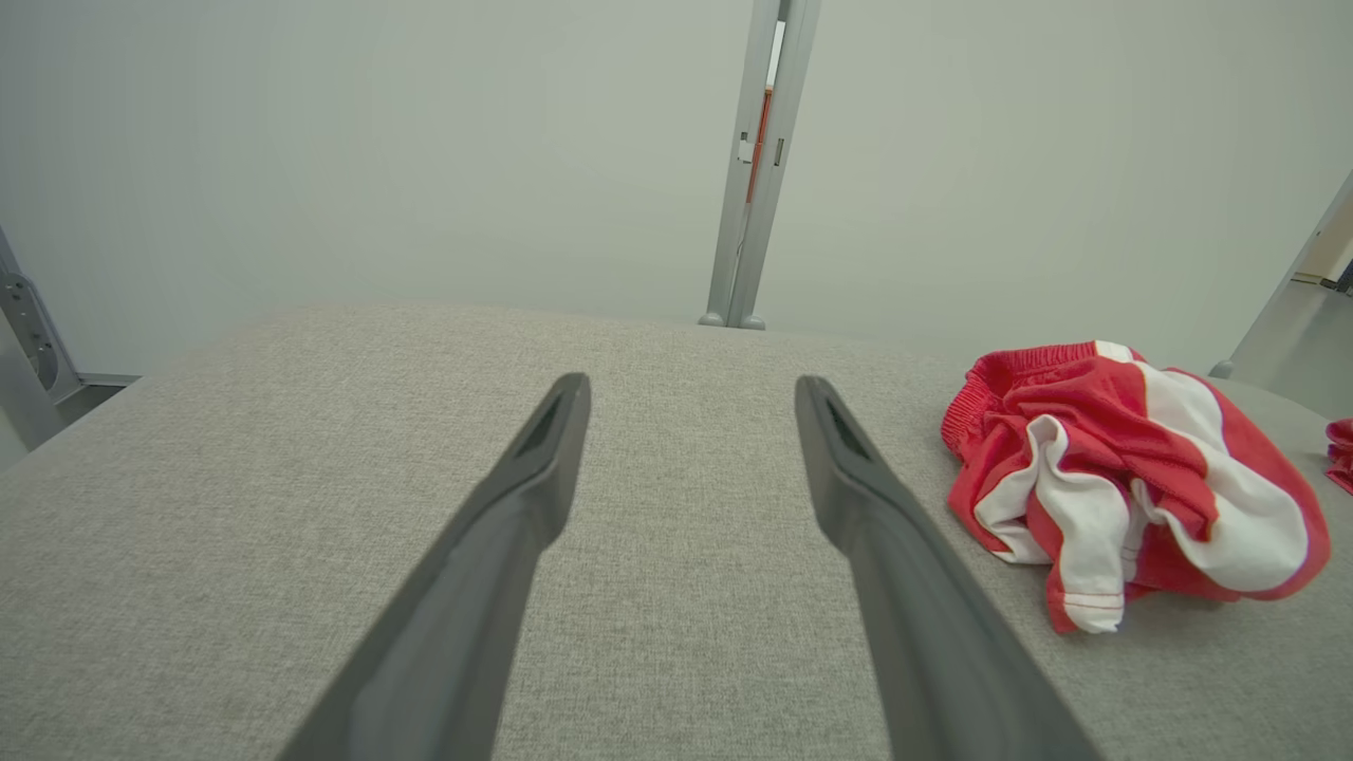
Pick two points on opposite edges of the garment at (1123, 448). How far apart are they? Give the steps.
True size ≈ 12.6 cm
Endpoints: (1103, 343), (1152, 590)
Apparent size = √((1152 - 1103)² + (590 - 343)²) = 252 px
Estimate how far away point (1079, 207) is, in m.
0.756
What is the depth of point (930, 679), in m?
0.056
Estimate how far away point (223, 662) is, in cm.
17.5
